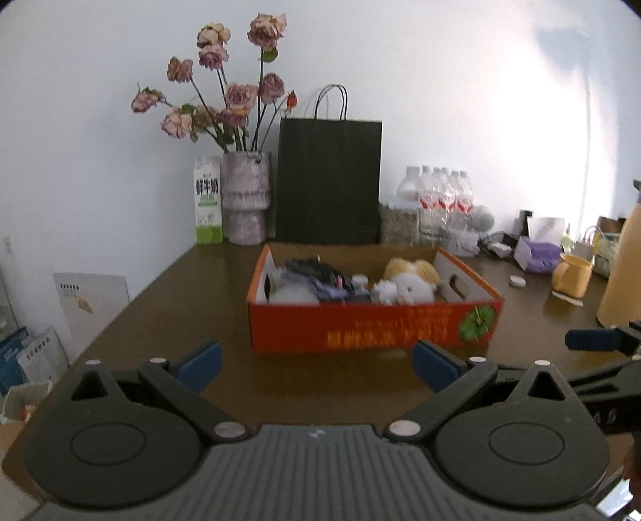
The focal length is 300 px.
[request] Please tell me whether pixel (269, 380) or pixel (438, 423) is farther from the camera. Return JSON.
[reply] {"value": "pixel (269, 380)"}
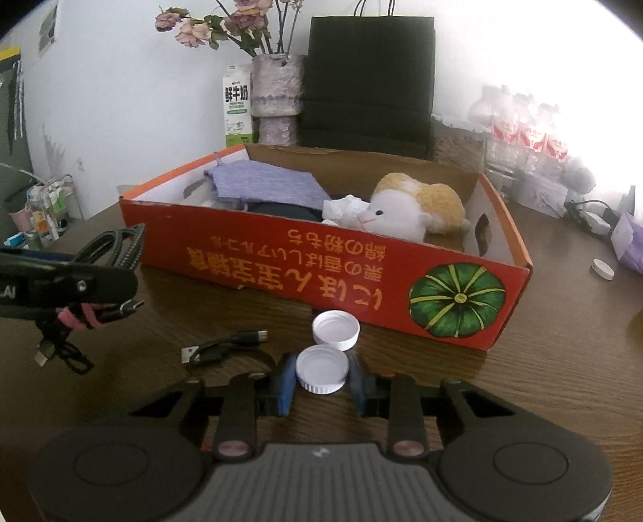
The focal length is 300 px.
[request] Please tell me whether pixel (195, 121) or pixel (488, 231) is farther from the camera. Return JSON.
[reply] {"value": "pixel (195, 121)"}
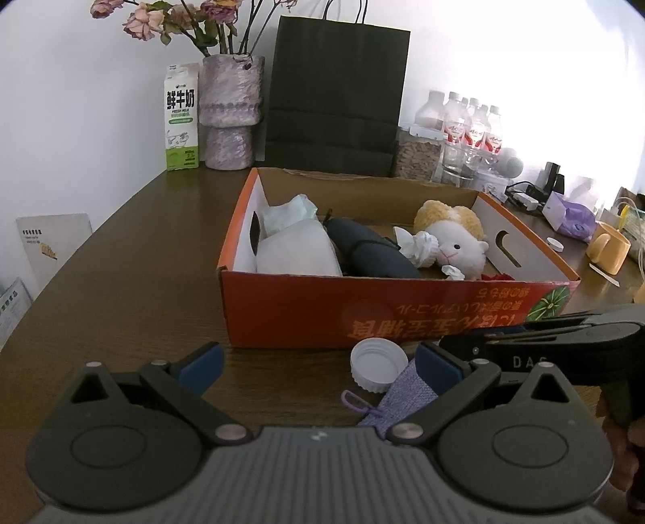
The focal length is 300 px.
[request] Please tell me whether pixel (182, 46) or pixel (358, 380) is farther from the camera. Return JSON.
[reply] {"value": "pixel (182, 46)"}
